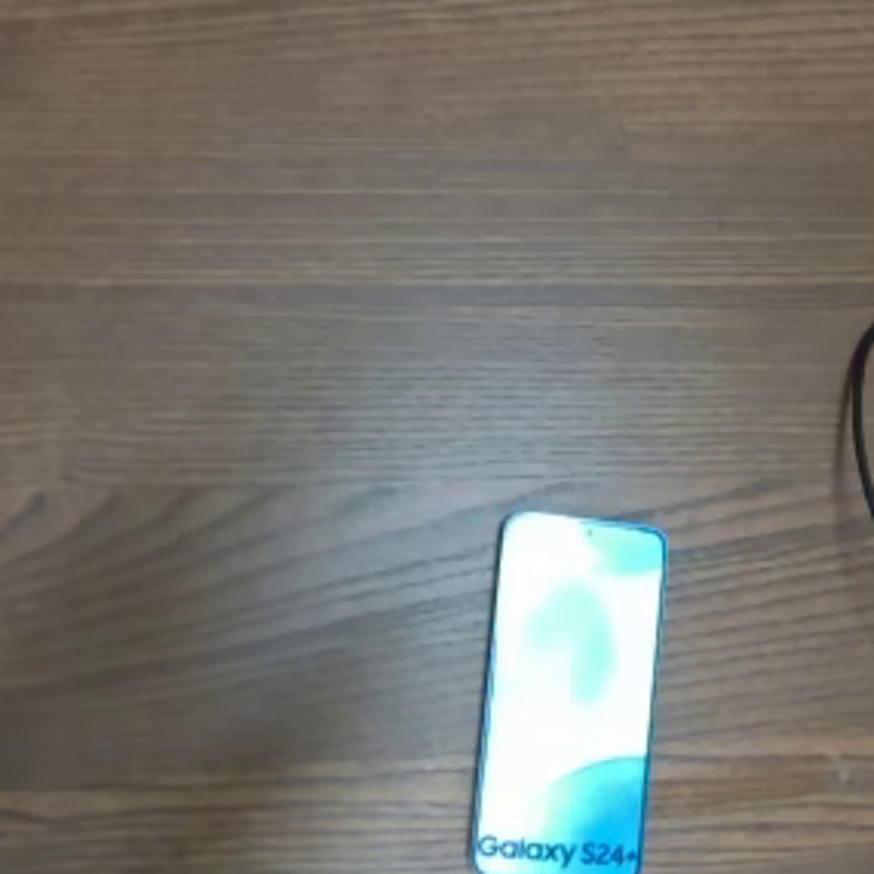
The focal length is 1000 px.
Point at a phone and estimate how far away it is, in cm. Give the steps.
Position in the image: (578, 599)
Endpoints: (487, 693), (652, 707)
Span in the image = √((652 − 487)² + (707 − 693)²) = 166 px
Real span ≈ 7.5 cm
Distance from the camera = focal length × real span / span in the image = 1000 × 7.5 / 166 = 45.2 cm
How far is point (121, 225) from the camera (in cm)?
43.8
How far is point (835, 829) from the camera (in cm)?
46.2
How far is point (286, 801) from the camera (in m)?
0.423
